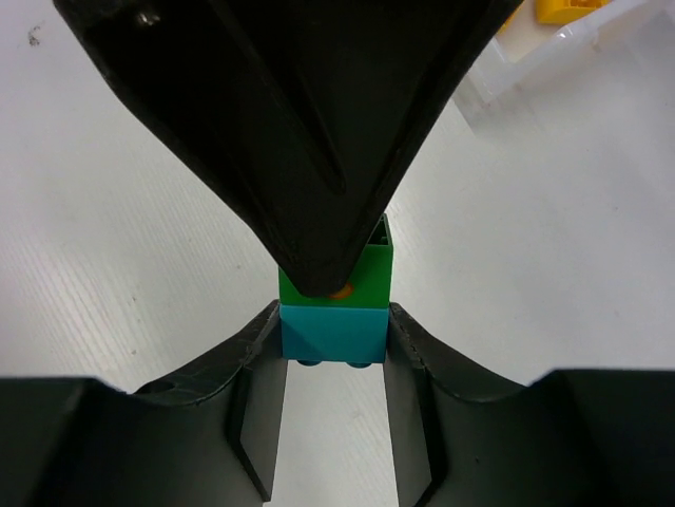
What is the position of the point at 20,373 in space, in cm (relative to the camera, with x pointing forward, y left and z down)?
(26.5, 20.2, 7.8)

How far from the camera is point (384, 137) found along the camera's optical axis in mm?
81

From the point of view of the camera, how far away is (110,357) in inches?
10.71

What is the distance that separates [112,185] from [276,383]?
24.2 cm

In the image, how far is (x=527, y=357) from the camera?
0.991ft

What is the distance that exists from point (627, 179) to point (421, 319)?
21.4 centimetres

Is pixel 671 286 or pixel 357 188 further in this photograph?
pixel 671 286

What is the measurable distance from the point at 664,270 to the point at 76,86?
0.48 metres

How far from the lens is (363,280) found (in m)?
0.12

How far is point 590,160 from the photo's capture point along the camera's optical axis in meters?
0.34

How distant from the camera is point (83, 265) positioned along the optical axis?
0.924 feet

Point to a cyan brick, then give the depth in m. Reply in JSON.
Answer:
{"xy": [333, 336], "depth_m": 0.125}

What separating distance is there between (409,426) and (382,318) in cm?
3.8

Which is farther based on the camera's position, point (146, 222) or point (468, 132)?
point (468, 132)

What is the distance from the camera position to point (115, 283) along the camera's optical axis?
28.2 centimetres

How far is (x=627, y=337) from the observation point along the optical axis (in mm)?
313

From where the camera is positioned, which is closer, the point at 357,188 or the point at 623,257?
the point at 357,188

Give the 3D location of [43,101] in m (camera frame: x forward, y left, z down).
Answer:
(0.301, 0.213, -0.110)
